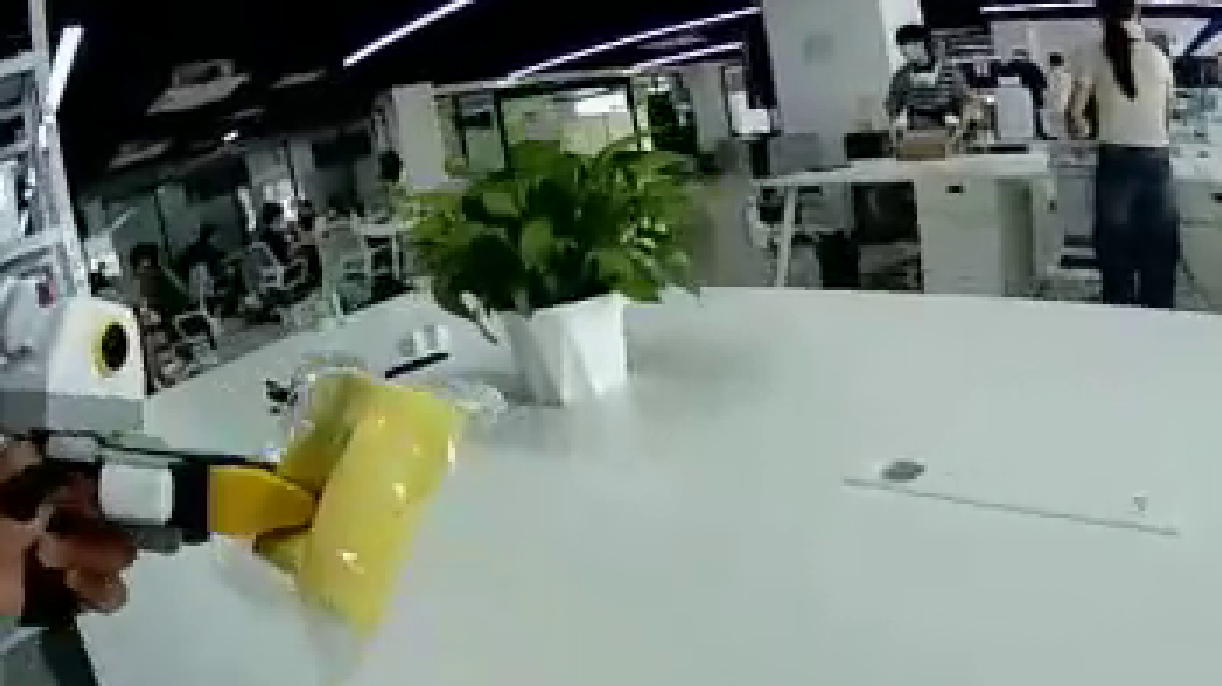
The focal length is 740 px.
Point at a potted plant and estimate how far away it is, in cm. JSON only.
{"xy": [547, 243], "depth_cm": 78.2}
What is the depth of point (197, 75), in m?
4.61
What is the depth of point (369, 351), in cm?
139.9
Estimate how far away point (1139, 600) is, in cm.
39.6
